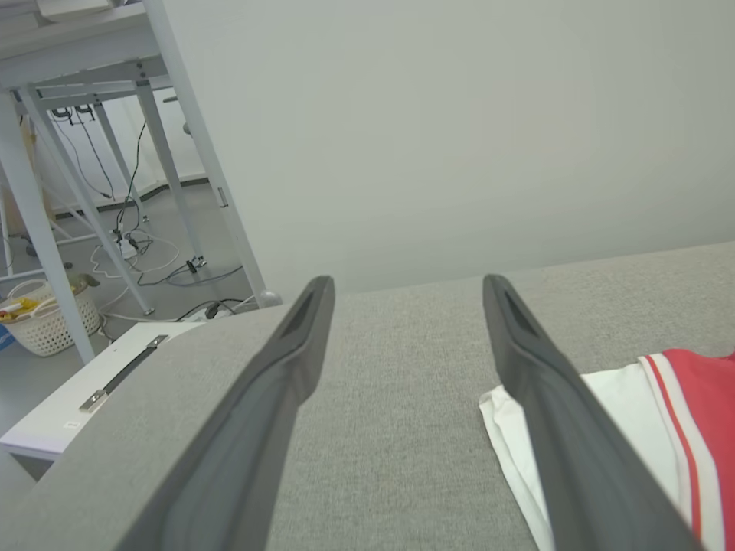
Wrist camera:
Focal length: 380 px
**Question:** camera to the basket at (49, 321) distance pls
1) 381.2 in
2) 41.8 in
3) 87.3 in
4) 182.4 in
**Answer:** 2) 41.8 in

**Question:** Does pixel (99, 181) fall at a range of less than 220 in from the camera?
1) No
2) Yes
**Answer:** 2) Yes

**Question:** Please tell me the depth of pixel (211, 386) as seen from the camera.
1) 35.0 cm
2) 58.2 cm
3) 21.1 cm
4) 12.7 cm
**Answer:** 1) 35.0 cm

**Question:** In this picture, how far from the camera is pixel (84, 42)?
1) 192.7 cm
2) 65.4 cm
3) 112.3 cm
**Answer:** 2) 65.4 cm

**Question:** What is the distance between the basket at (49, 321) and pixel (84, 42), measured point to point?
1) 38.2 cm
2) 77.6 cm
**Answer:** 2) 77.6 cm

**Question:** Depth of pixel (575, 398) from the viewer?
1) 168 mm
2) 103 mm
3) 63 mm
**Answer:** 3) 63 mm

